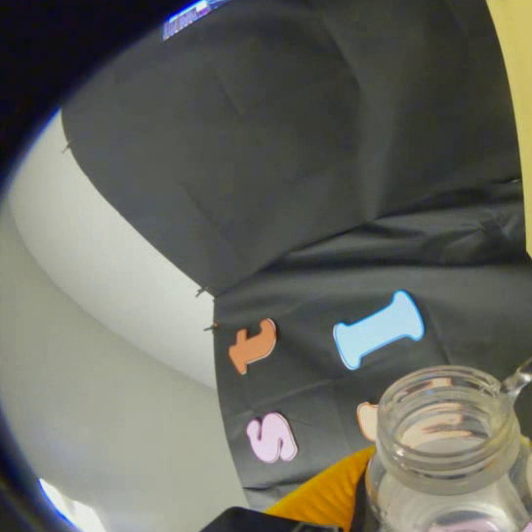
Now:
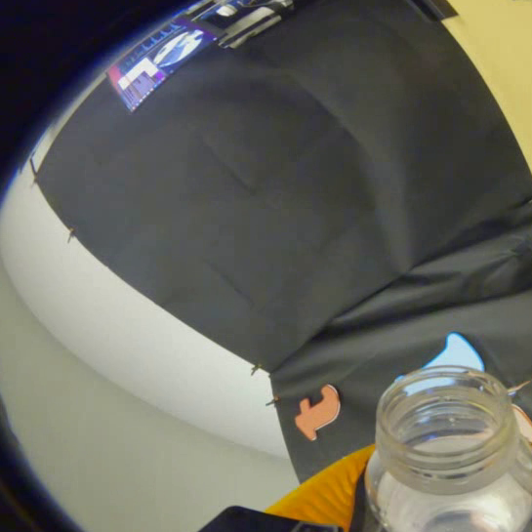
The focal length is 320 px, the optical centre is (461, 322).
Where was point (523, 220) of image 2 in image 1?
[501, 197]
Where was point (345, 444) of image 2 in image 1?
[273, 382]
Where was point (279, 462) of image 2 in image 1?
[203, 391]
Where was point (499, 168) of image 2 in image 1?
[495, 141]
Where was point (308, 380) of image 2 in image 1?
[250, 310]
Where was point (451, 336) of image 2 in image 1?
[398, 293]
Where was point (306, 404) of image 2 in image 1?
[243, 335]
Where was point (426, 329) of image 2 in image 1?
[376, 281]
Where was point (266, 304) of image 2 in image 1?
[226, 231]
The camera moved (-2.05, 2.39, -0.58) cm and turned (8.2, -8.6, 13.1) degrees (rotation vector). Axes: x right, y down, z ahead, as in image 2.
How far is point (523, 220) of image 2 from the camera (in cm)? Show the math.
Match in image 1: (501, 197)
Lens distortion: too large to triangulate
Estimated depth ≈ 99.2 cm
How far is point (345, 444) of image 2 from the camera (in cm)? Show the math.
Match in image 1: (273, 382)
Lens distortion: too large to triangulate
Estimated depth ≈ 103.0 cm
